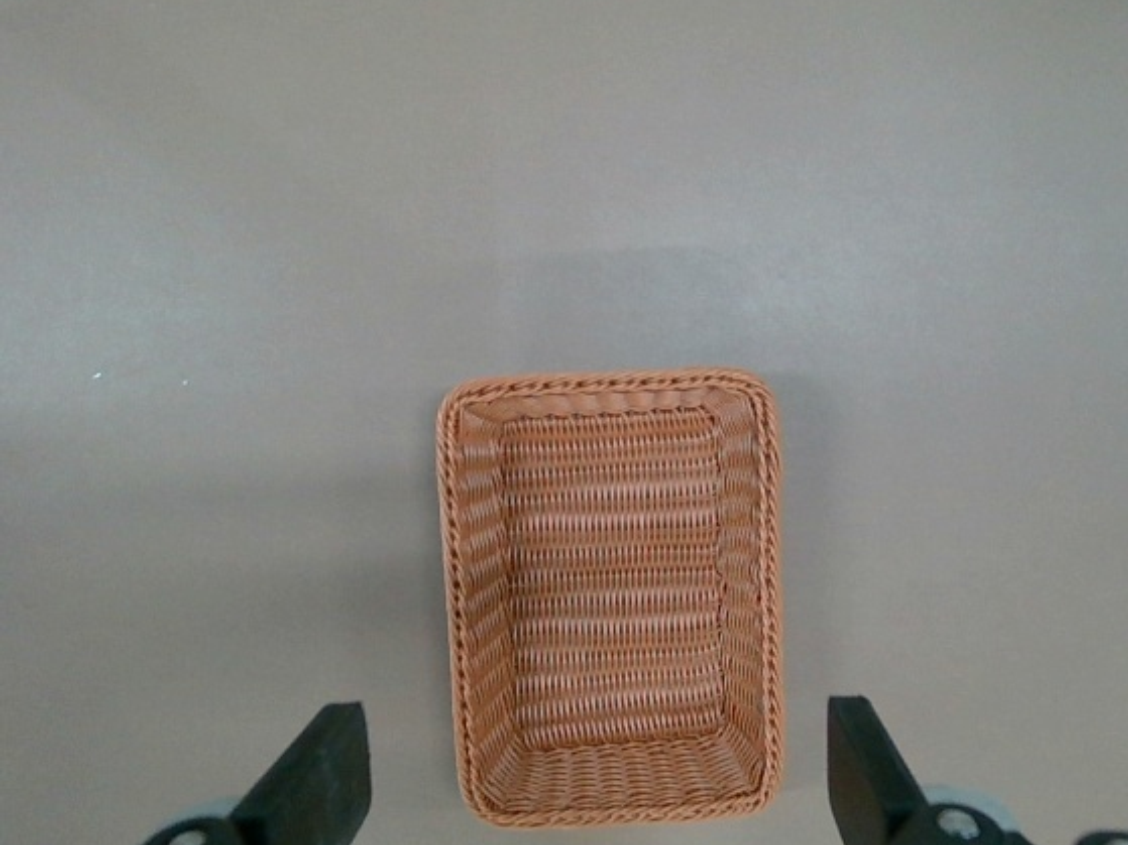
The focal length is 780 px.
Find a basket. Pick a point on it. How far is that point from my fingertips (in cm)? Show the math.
Where the fingertips would meet: at (599, 713), depth ~ 16.4 cm
Basket: at (608, 501), depth ~ 61.8 cm
Ahead = object depth - fingertip depth = 61.8 - 16.4 = 45.4 cm
Right of the fingertips ~ -2.2 cm
Down from the fingertips ~ -0.3 cm
Total distance = sqrt(ahead**2 + right**2 + down**2) = sqrt(45.4**2 + (-2.2)**2 + (-0.3)**2) = 45.5 cm
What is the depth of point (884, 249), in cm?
60.8
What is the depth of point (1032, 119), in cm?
60.0
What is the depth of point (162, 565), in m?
0.62
